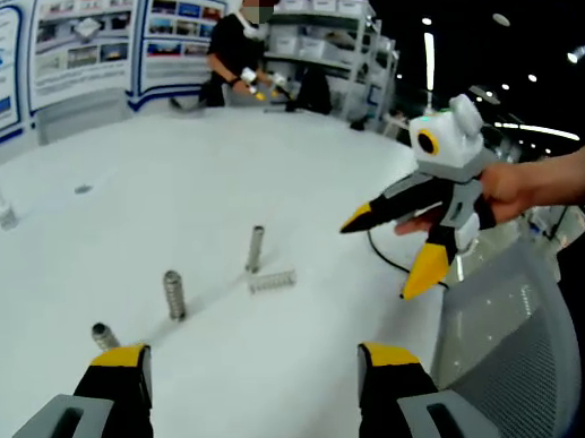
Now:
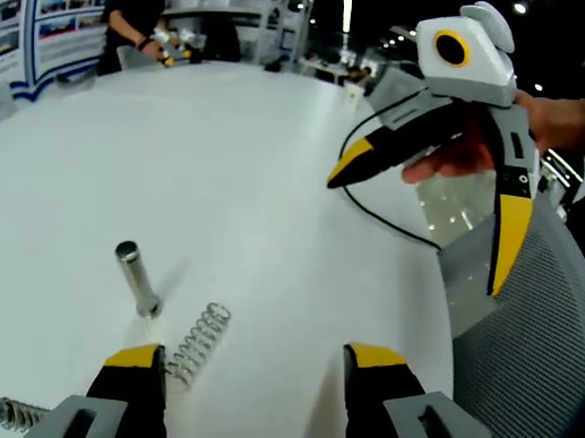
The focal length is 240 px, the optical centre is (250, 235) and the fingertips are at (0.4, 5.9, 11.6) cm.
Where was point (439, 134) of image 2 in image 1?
[422, 201]
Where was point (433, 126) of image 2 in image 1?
[417, 196]
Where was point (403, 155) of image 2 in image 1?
[394, 216]
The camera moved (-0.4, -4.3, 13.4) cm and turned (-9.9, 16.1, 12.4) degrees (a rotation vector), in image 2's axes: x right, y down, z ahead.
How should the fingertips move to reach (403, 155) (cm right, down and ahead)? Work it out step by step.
Same point in image 1: (394, 216)
Lens distortion: too large to triangulate
Depth ≈ 14.9 cm
Right of the camera ≈ 11.6 cm
Down from the camera ≈ -6.0 cm
From the fingertips = (right, down, depth) − fingertips = (11.6, -6.0, 14.9) − (0.4, 5.9, 11.6) = (11.2, -11.9, 3.3) cm
Between the fingers? no
